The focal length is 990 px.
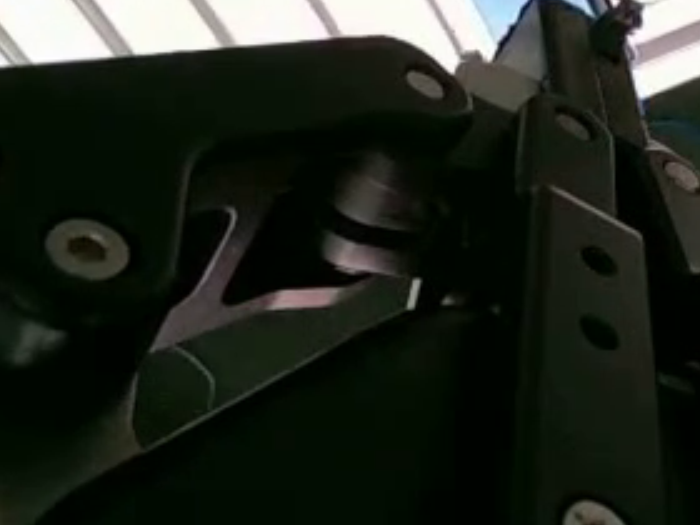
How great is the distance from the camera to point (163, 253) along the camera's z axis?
0.080 metres

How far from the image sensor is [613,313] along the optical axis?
0.086 meters

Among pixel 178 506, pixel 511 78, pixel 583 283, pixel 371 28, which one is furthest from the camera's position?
pixel 371 28

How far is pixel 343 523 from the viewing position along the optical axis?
0.229 feet

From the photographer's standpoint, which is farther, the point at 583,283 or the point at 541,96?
the point at 541,96

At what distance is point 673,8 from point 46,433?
1.027ft

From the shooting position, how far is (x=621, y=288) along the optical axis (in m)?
0.090

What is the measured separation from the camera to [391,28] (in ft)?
1.192

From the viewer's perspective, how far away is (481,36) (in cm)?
36.0

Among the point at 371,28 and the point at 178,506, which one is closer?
the point at 178,506

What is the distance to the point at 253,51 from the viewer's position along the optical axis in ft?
0.336

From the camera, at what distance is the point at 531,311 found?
0.271ft

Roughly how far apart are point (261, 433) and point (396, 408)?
0.038 feet

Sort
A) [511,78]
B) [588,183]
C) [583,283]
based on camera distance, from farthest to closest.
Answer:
[511,78] → [588,183] → [583,283]

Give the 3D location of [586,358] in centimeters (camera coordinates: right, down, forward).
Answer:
(1.9, 0.8, 8.0)

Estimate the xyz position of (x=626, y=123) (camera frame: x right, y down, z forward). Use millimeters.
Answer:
(37, -18, 129)

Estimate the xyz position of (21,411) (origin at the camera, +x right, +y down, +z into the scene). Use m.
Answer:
(-0.024, 0.011, 0.079)

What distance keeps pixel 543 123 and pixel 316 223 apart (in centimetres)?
2.9

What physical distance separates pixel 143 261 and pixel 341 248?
0.035 m

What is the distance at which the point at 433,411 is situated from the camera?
0.080m

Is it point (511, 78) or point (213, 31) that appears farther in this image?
point (213, 31)
